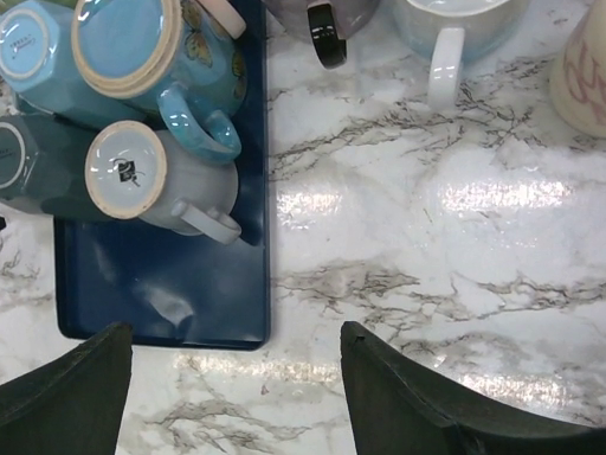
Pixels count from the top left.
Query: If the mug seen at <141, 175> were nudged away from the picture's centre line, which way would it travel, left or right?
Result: left
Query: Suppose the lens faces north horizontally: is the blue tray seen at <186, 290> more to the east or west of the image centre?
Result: west
